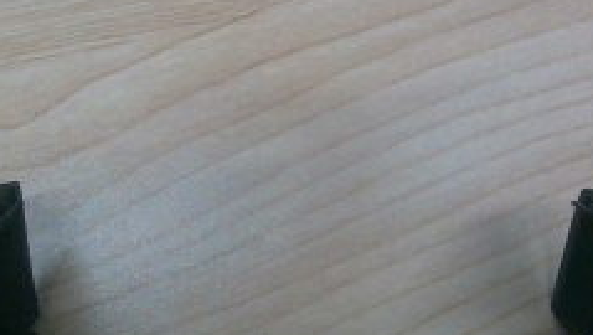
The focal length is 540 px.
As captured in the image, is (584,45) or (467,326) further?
(584,45)

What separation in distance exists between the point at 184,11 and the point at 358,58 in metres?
0.041

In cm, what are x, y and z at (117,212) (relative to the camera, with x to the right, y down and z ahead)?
(-3.5, 0.9, 10.2)

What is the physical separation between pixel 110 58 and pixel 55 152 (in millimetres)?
25

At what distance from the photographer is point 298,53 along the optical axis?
0.122 m

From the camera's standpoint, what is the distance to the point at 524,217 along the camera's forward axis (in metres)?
0.111

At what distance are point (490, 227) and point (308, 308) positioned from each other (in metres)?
0.040

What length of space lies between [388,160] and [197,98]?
4.2 centimetres

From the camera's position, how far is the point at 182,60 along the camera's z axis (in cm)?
11.8

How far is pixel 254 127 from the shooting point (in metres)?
0.112

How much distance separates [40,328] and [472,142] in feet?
0.301

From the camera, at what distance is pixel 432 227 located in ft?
0.354

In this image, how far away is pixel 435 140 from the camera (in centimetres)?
11.5

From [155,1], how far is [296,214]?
62 millimetres

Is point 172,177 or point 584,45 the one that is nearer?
point 172,177

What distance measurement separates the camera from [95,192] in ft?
0.339

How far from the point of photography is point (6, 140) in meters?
0.106

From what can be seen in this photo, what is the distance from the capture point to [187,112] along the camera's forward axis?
113mm

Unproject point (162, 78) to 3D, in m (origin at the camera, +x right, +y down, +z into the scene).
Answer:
(-0.029, -0.019, 0.116)

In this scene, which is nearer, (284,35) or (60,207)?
(60,207)

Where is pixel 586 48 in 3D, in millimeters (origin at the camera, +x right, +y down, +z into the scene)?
(65, -27, 129)
